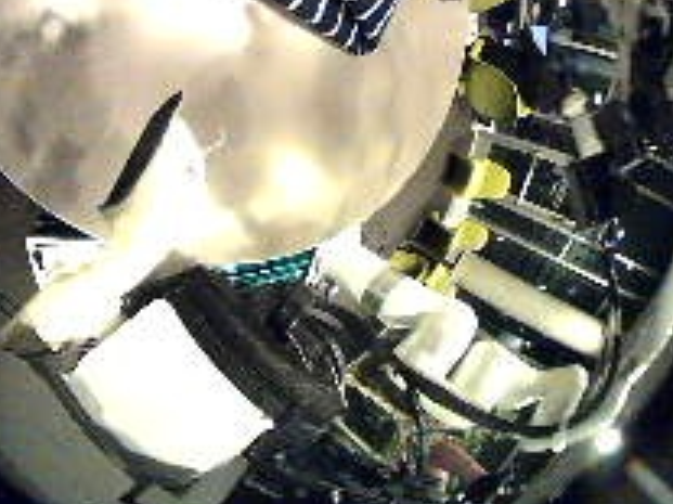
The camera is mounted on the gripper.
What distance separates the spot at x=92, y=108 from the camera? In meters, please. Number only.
0.100
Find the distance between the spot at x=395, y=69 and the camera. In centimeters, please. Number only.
29.7
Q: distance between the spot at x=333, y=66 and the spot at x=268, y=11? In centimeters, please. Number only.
10.3
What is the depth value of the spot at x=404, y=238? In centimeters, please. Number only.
302.8
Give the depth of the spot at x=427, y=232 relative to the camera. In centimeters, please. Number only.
345.7
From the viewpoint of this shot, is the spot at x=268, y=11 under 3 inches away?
no
